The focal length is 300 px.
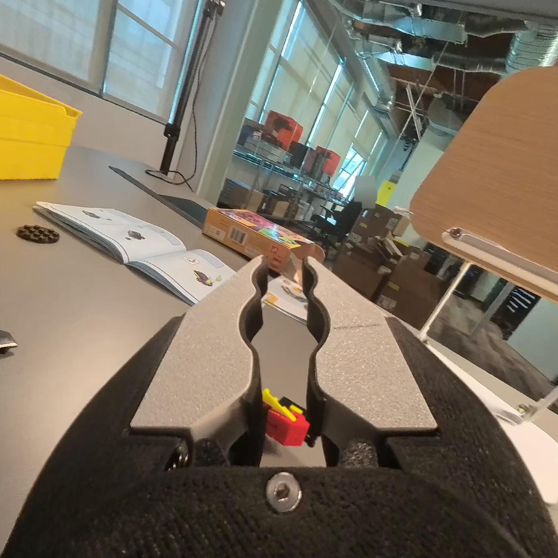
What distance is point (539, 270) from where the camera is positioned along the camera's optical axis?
11.09 inches

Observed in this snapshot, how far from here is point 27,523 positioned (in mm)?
50

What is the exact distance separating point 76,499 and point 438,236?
38.9cm

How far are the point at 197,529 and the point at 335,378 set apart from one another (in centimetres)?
4.2

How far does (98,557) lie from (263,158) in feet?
13.227

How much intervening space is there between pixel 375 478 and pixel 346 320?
49 millimetres

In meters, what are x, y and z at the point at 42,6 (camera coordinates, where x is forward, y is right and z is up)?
(2.165, -1.647, 1.891)

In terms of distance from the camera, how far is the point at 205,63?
3185mm

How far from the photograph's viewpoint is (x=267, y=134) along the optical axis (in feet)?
12.565

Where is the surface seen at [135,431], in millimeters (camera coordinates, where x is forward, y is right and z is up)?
(64, -31, -33)

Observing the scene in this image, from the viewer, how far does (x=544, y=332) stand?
3.469 meters

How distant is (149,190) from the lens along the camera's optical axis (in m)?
0.607

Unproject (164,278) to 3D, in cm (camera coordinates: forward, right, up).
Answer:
(30.0, -11.4, -0.1)

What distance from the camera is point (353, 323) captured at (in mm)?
92

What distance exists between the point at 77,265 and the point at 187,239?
18.8 centimetres

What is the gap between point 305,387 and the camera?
0.821 feet

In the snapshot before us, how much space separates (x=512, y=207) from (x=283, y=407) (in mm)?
331

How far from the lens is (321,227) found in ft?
14.537
